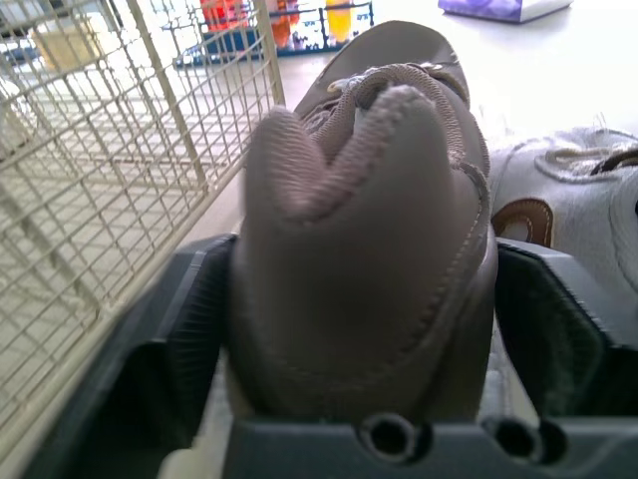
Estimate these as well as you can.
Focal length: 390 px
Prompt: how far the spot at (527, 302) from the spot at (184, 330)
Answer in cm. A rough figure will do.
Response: Approximately 6 centimeters.

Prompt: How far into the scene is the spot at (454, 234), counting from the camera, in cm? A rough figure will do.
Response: About 7 centimeters from the camera.

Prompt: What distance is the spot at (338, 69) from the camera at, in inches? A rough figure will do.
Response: Approximately 5 inches.

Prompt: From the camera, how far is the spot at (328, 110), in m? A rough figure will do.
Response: Approximately 0.10 meters.

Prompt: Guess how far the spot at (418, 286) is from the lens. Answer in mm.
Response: It's about 64 millimeters away.

